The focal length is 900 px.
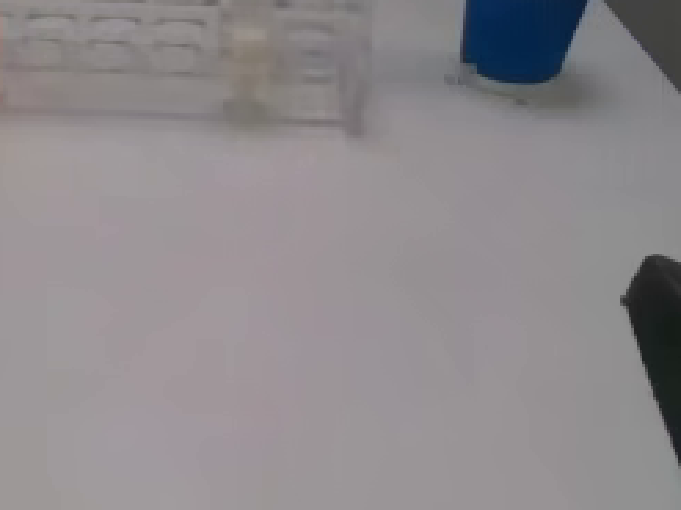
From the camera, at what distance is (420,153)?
0.475m

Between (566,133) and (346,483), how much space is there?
0.943 ft

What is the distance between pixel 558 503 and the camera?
294 mm

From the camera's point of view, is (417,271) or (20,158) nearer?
(417,271)

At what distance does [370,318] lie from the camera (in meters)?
0.361

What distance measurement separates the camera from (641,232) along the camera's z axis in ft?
1.423

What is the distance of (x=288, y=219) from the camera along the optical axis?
0.413 meters

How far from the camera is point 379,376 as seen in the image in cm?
33.3

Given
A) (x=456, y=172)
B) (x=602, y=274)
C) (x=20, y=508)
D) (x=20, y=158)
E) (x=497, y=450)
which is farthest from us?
(x=456, y=172)

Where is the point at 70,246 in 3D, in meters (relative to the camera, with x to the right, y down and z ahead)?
(-0.117, -0.004, 0.377)

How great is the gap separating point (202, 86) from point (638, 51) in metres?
0.297

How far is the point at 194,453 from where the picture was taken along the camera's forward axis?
291 millimetres

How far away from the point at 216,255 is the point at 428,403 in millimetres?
116

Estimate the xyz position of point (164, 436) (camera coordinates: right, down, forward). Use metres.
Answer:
(-0.060, 0.062, 0.295)

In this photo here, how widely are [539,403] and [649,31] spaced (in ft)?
4.689

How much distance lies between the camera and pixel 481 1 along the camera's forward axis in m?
0.519

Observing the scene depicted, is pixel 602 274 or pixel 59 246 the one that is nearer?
pixel 59 246

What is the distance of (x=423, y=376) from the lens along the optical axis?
1.104 ft

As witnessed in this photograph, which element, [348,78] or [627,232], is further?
[348,78]

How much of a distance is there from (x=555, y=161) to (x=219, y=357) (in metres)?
0.232

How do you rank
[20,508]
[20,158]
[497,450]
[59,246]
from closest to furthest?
[20,508], [497,450], [59,246], [20,158]

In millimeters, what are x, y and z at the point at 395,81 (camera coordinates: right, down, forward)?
(30, -101, 543)

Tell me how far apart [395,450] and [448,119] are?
25.2 centimetres
